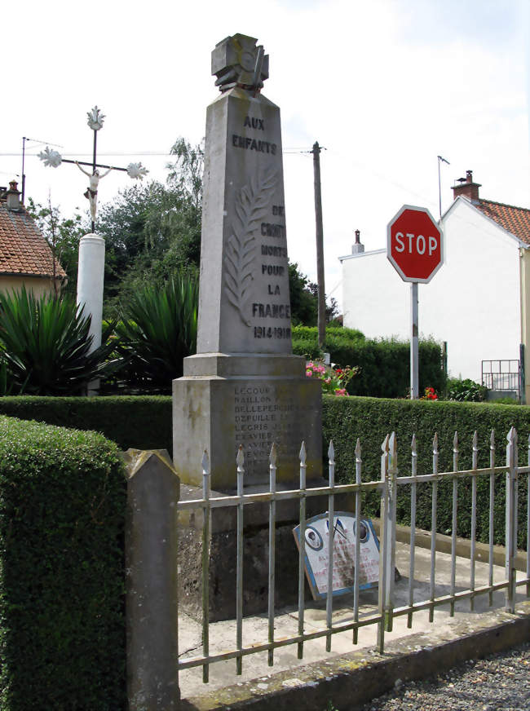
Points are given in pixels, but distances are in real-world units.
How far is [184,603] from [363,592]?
1.21 metres

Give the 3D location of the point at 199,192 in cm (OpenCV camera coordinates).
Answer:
(-303, -751, 2956)

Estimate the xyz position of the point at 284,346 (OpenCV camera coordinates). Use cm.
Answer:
(15, -7, 504)

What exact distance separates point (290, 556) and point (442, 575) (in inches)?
51.6

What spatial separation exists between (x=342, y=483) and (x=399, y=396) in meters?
9.36

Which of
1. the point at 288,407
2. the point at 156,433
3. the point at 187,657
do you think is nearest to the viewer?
the point at 187,657

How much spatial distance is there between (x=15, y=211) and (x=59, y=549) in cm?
2241

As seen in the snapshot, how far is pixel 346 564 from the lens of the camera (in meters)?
4.11

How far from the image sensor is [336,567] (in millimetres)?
4062

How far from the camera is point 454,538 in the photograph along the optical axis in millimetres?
3496

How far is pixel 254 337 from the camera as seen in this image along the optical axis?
4.87 meters

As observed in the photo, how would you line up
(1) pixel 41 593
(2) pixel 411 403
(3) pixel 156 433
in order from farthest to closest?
(3) pixel 156 433 → (2) pixel 411 403 → (1) pixel 41 593

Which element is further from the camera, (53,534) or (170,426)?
(170,426)

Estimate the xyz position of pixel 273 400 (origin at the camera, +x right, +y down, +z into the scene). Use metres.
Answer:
(0.06, 0.34, 4.75)

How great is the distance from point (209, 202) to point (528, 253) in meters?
19.3

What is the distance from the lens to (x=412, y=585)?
3.35m

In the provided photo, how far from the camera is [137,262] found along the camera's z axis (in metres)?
32.1

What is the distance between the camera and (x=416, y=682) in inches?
126

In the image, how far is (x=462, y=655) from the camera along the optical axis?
11.3 ft

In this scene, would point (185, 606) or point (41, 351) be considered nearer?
point (185, 606)

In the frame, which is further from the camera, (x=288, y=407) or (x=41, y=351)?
(x=41, y=351)

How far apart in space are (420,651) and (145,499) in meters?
1.73

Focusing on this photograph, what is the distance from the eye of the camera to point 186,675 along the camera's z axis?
2.95 metres
